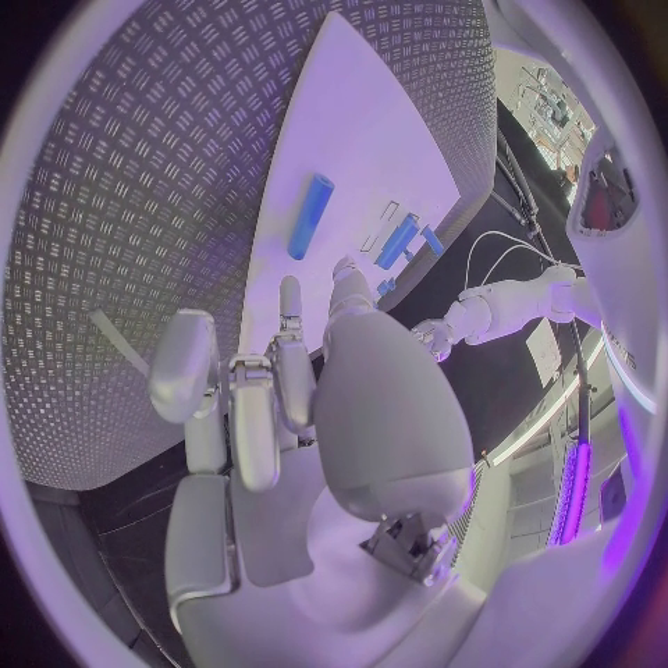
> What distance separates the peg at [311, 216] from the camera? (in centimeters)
11.0 centimeters
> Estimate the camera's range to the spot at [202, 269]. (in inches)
4.2 inches
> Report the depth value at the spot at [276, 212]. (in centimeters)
10.7 centimeters
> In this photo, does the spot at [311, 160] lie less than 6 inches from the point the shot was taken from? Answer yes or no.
yes
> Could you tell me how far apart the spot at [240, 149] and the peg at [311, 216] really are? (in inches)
2.1 inches
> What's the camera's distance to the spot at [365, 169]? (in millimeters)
121 millimeters
